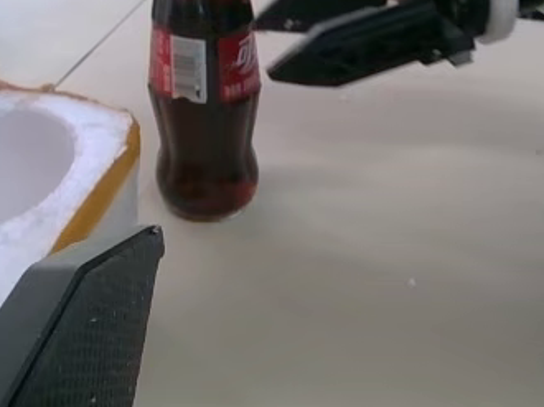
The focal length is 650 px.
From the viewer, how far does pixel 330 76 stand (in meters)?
0.307

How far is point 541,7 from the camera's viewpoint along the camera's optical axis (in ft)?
1.045

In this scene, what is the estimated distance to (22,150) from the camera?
24.8 centimetres

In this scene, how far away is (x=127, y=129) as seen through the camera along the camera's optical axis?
0.244m

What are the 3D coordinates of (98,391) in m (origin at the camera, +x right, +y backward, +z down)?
(-0.020, -0.077, 0.022)

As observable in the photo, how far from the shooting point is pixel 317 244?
34.8 cm

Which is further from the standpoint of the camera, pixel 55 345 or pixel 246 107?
pixel 246 107

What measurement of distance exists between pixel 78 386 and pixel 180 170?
0.269m

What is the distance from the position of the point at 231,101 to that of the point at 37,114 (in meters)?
0.093

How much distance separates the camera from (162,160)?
346 mm

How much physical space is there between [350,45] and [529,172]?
0.178m

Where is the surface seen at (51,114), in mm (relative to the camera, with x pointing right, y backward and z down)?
(-81, -247, -33)

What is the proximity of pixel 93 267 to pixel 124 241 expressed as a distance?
11 mm

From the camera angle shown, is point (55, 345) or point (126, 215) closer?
point (55, 345)

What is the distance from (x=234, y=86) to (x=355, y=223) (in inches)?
4.15

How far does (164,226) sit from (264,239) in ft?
0.181

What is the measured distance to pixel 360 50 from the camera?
297mm

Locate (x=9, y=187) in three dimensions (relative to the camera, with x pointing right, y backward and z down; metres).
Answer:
(-0.094, -0.243, -0.006)

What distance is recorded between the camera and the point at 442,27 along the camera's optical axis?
293mm

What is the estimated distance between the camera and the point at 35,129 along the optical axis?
24.9 centimetres
